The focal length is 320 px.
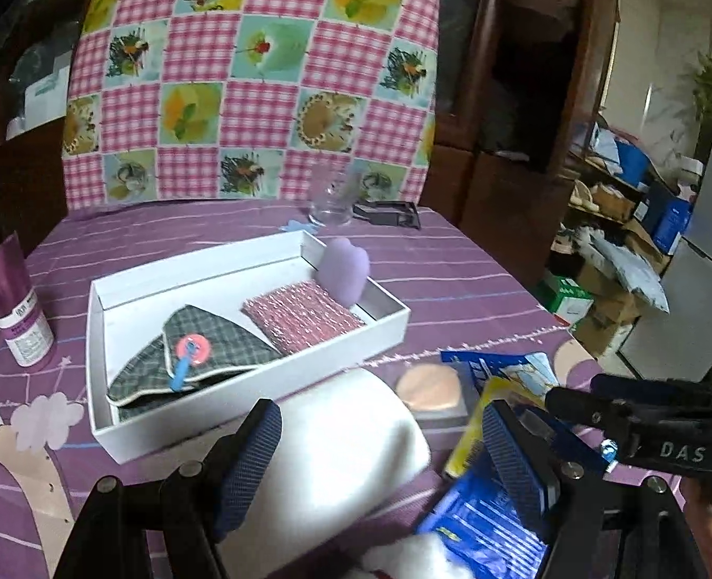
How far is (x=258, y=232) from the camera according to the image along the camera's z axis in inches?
18.66

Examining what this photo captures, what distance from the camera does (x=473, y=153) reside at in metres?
0.651

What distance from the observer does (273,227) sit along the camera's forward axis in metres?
0.496

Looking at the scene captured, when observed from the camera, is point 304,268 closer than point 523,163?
Yes

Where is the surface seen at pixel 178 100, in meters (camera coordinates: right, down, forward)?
(-0.307, -0.328, 0.422)

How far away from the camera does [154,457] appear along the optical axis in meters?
0.166

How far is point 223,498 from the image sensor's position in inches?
2.41

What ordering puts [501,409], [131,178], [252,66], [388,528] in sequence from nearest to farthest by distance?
[501,409]
[388,528]
[252,66]
[131,178]

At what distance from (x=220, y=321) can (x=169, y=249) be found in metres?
0.251

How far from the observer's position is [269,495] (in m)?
0.118

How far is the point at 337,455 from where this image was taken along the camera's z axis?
141 mm

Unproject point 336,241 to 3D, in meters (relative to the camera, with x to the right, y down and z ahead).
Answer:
(-0.020, -0.048, 0.323)

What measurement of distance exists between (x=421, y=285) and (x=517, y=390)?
19.7cm

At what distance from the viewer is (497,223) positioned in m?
0.762

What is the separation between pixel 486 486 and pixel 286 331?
0.650 ft

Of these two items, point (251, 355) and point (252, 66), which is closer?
point (251, 355)

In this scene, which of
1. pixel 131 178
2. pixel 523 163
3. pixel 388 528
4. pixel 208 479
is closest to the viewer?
pixel 208 479

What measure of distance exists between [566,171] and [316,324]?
2.544ft

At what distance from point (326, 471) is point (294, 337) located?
14.5 centimetres

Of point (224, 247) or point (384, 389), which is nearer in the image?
point (384, 389)

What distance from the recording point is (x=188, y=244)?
421mm

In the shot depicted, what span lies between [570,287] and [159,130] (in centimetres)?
128.9

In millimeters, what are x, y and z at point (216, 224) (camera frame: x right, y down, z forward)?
(-228, -109, 487)
